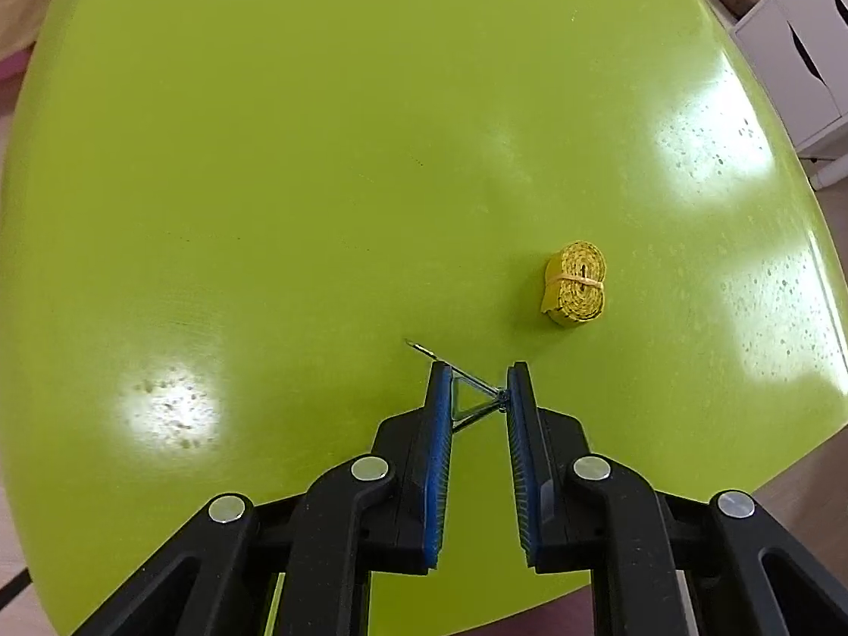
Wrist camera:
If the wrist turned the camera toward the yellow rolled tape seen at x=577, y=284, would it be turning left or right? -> right
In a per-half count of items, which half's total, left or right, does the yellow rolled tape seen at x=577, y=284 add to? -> right
